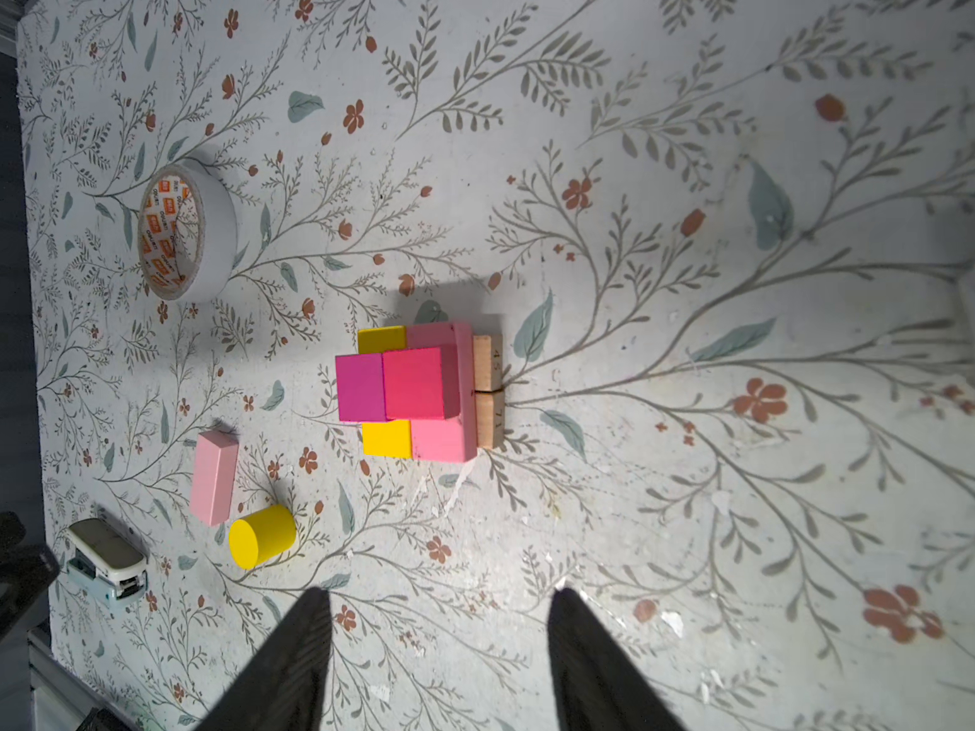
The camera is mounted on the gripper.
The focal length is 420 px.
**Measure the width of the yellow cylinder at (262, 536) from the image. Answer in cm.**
about 2.9 cm

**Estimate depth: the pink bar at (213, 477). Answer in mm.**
about 309 mm

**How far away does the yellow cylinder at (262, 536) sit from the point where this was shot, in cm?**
about 26.9 cm

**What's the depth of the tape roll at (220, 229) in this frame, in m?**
about 0.296 m

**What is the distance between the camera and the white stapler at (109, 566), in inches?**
about 14.7 in

